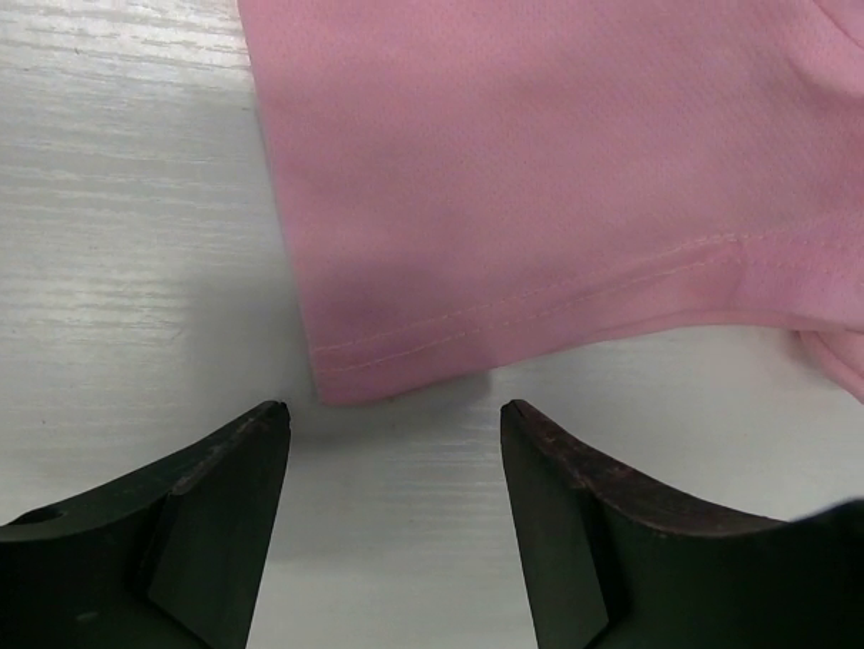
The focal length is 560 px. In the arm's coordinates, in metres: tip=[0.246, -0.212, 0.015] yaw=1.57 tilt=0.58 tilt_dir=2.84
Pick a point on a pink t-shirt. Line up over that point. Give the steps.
Pink t-shirt: pixel (519, 179)
Going straight down, the gripper lands at: (387, 404)
Gap right in the picture: about 0.032 m
Gap up in the picture: about 0.059 m
Picture right, in the arm's axes = (cos(yaw), sin(yaw)) = (cos(1.57), sin(1.57)) = (0.001, 1.000)
Picture up, in the arm's axes = (-sin(yaw), cos(yaw)) = (-1.000, 0.001)
Move = gap right * picture right + gap up * picture up = 0.032 * (0.001, 1.000) + 0.059 * (-1.000, 0.001) = (-0.059, 0.032) m
Goal = tip + move = (0.246, -0.212) + (-0.059, 0.032) = (0.187, -0.180) m
Length of the move = sqrt((-0.059)^2 + 0.032^2) = 0.067 m
Already lined up (within 0.02 m)? 0.067 >= 0.02, so no
